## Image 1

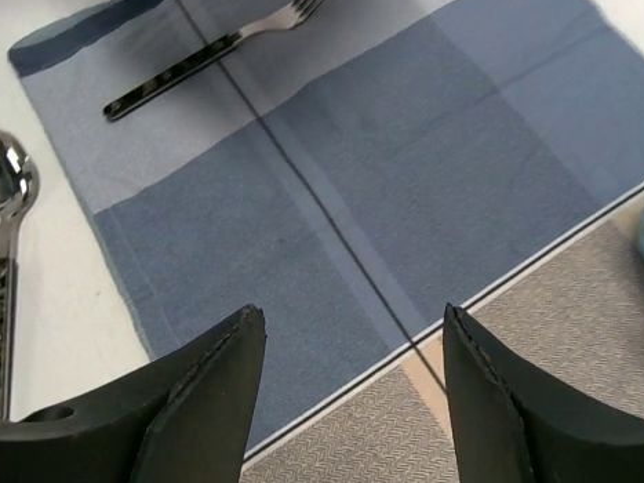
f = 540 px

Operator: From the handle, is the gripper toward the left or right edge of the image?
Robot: right
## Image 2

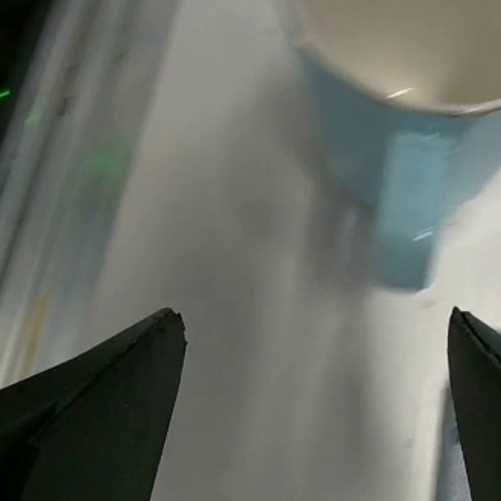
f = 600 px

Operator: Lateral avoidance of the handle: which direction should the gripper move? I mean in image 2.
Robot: left
